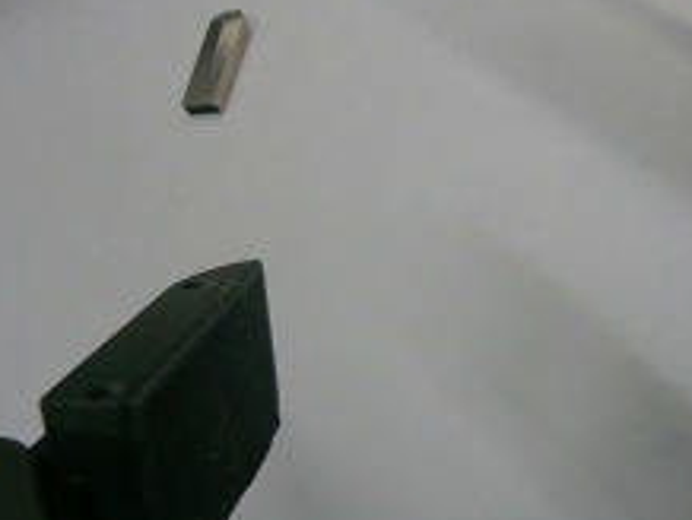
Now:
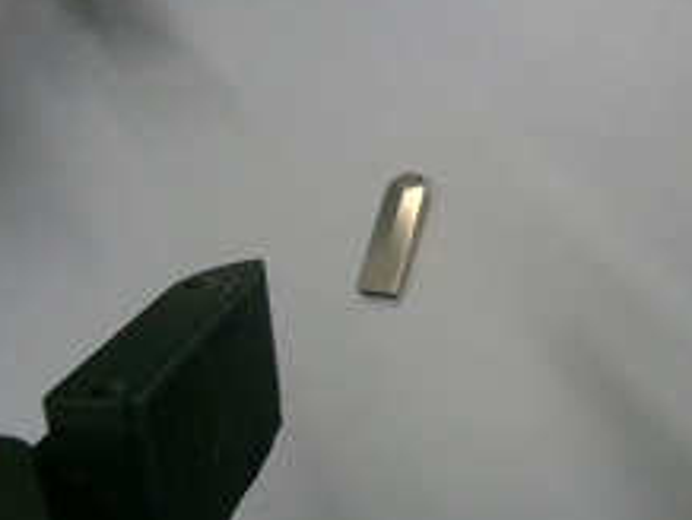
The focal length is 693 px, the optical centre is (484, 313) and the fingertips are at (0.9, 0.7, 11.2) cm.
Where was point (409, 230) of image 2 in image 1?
[229, 55]
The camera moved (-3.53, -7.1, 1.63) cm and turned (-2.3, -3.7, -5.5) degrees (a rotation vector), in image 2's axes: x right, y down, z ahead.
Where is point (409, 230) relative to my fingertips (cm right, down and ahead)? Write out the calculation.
Same point in image 1: (229, 55)
Lens distortion: small
Without the rotation = (229, 55) rotated by (2.3, 3.7, 5.5) degrees = (302, 7)
Parallax in y = 7 - 230 = -223 px
Pixels from centre = 7 - 313 = -306 px
Depth = (focal length * move down - pixels from centre * move ahead) / parallax = (693 * (-7.1) - (-306) * 1.63) / (-223) = (-4920.3 - (-498.78)) / (-223) = -4421.52 / (-223) = 19.8 cm
Right of the camera = (x - centre x) * depth / focal length = (409 - 484) * 19.8 / 693 = -2.1 cm
Down from the camera = (y - centre y) * depth / focal length = (230 - 313) * 19.8 / 693 = -2.4 cm
Offset = (right, down, depth) - fingertips = (-2.1, -2.4, 19.8) - (0.9, 0.7, 11.2) = (-3.0, -3.1, 8.6) cm
Would closing now pinch that exact spot? no
